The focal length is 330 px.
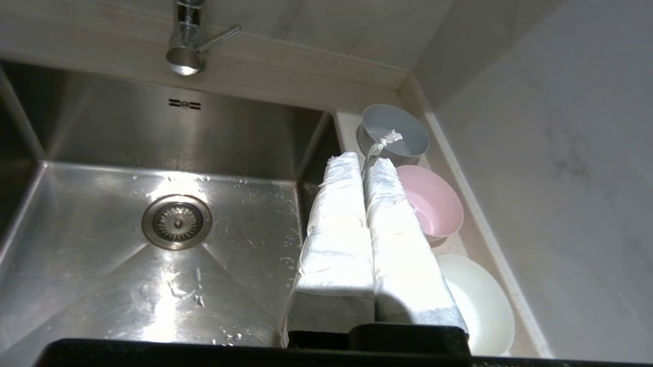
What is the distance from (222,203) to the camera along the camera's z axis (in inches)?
25.62

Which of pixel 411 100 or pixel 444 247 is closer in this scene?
pixel 444 247

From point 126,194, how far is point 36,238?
14.1cm

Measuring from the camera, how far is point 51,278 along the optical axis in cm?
48.6

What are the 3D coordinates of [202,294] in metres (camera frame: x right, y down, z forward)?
(-0.206, 0.179, 0.533)

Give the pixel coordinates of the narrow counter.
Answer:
(462,250)

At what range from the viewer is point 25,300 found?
1.513 ft

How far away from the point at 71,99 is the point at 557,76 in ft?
2.194

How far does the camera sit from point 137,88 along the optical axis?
49.6 cm

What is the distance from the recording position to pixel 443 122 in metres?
0.573

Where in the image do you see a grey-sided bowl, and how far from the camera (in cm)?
(412, 140), 54.5 cm

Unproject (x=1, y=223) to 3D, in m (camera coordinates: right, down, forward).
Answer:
(-0.484, 0.056, 0.481)

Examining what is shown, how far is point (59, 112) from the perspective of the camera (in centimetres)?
50.7

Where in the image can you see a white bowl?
(484, 306)

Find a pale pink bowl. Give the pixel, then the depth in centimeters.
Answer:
(435, 204), 47.9 centimeters

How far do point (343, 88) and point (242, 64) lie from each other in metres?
0.191

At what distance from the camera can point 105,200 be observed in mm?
579

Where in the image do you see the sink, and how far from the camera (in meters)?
(102,285), 0.502 meters

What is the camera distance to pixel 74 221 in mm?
542

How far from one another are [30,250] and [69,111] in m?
0.221
